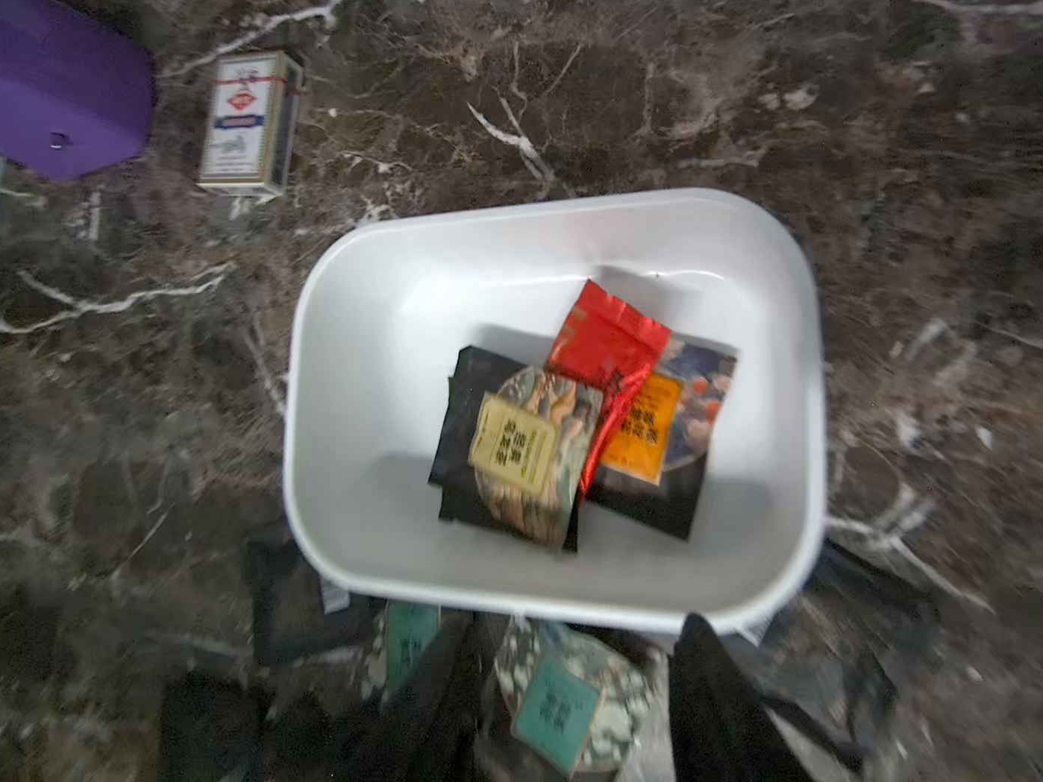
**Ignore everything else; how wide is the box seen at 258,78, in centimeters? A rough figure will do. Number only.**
6

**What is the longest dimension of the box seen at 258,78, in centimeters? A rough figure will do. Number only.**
9

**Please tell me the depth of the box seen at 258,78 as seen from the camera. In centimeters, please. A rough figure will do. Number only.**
34

